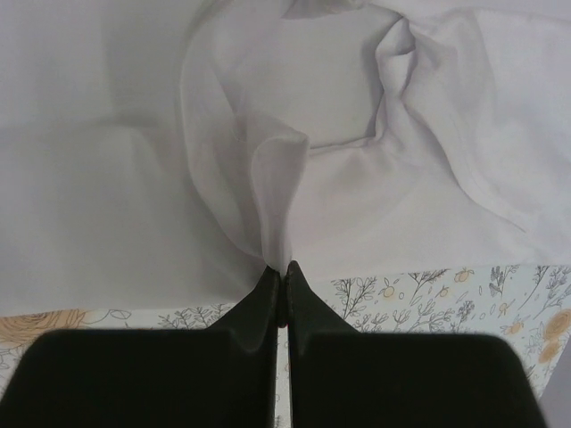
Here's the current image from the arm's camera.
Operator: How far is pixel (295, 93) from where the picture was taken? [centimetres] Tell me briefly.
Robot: Along the camera's viewing axis, pixel (295, 93) is 17.1 centimetres out.
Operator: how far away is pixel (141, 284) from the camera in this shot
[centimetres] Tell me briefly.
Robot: The z-distance from the camera to pixel (141, 284) is 18.3 centimetres.
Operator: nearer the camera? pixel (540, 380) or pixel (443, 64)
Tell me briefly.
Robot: Weighing pixel (540, 380) against pixel (443, 64) for camera distance, the nearer is pixel (443, 64).
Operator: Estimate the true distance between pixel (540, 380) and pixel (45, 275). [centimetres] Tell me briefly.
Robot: Pixel (540, 380) and pixel (45, 275) sit about 49.2 centimetres from each other.
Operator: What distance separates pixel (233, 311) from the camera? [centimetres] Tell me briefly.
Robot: The depth of pixel (233, 311) is 8.8 centimetres.
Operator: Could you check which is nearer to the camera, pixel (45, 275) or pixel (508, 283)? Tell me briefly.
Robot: The nearer to the camera, of pixel (45, 275) and pixel (508, 283), is pixel (45, 275).
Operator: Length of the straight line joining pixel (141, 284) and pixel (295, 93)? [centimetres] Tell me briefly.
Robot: distance from pixel (141, 284) to pixel (295, 93) is roughly 12.6 centimetres
